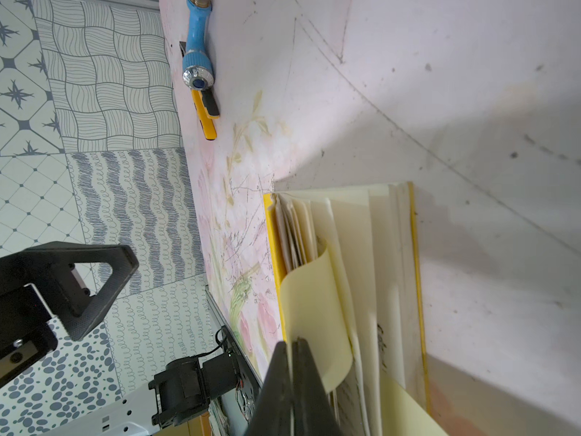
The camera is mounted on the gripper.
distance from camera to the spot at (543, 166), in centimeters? 7.4 cm
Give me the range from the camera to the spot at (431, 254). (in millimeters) 109 mm
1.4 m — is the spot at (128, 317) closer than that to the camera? yes
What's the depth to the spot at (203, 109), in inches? 14.3 in
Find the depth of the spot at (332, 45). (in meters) 0.137 m
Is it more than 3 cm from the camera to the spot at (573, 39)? yes
